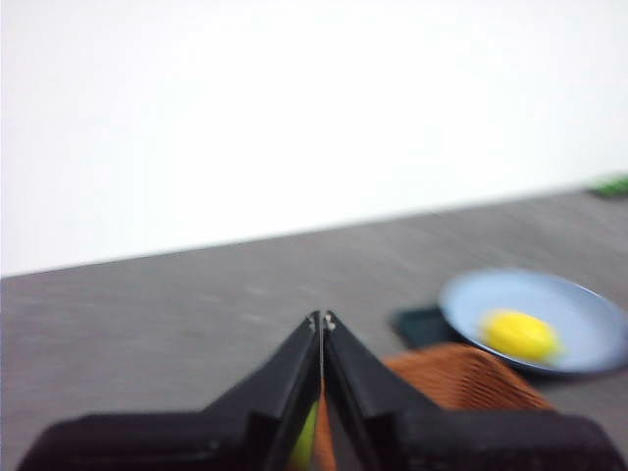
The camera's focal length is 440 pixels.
Please work out how wide the lemon at column 513, row 333 is. Tell me briefly.
4.8cm
How do the lemon at column 513, row 333 and the plate compare, which is closer to the camera? Answer in a sentence.
The nearer one is the lemon.
Please report the distance between the lens and the wicker basket. Tell me briefly.
Roughly 43.4cm from the viewpoint.
